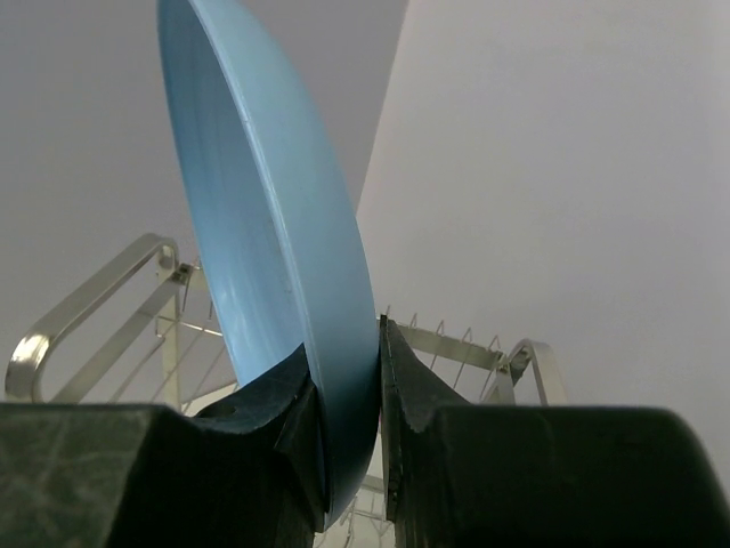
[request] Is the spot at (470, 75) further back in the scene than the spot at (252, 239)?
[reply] Yes
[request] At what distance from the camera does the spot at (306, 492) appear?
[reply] 80 millimetres, roughly.
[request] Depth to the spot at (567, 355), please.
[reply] Estimated at 561 millimetres.
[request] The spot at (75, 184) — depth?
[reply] Approximately 469 millimetres.
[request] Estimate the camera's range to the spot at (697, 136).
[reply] The spot at (697, 136) sits about 422 millimetres away.
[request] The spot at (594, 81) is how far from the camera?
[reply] Roughly 474 millimetres.
